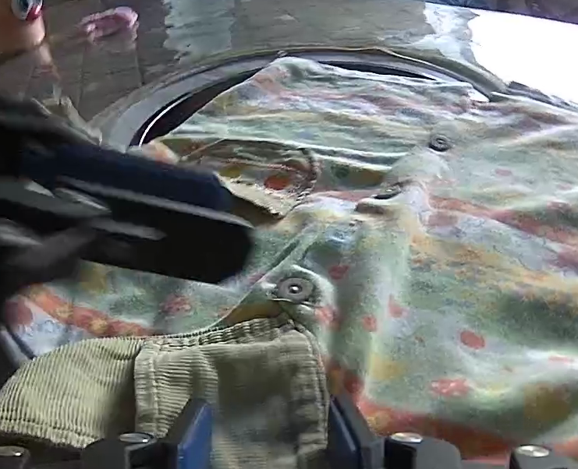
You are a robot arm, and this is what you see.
Prompt: I want the one farther from the camera, pixel (427, 67) or pixel (501, 192). Answer in JSON.
Response: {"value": "pixel (427, 67)"}

Prompt: Measure how far pixel (501, 192) and pixel (427, 67) are from each other. Answer in millimetres. Answer in JSON.
Response: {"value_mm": 200}

Prompt: Pixel (462, 139) — depth, in millimetres? Answer in JSON.
Response: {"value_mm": 331}

Prompt: Find the distance between pixel (403, 301) and the camera. Answer in millimetres. Answer in JSON.
Response: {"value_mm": 214}

